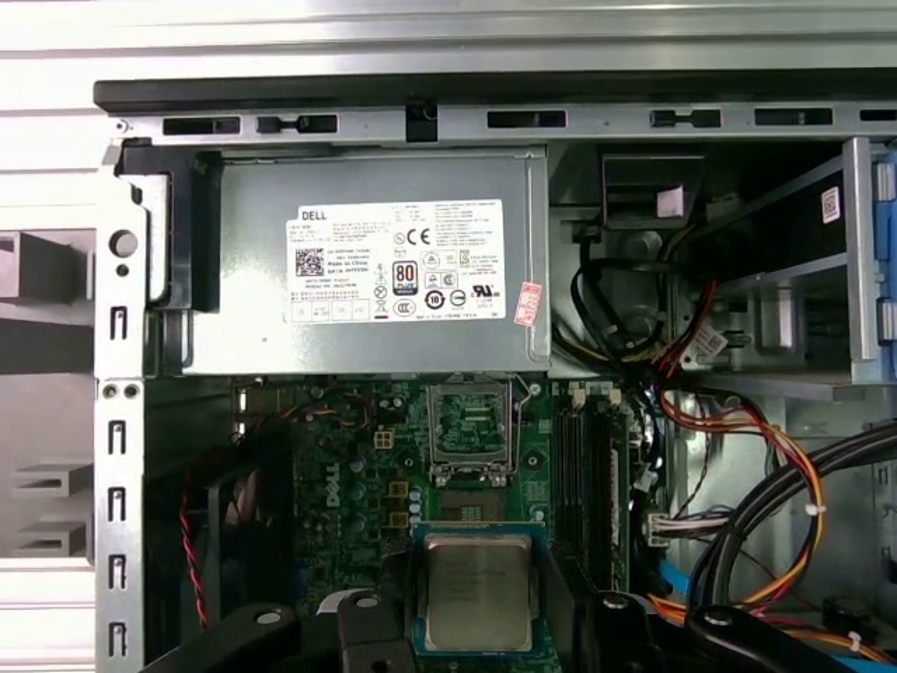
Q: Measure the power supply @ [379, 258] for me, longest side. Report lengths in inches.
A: roughly 4.6 inches
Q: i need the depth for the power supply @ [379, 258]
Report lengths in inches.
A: roughly 7.8 inches
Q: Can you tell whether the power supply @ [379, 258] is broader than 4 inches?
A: no
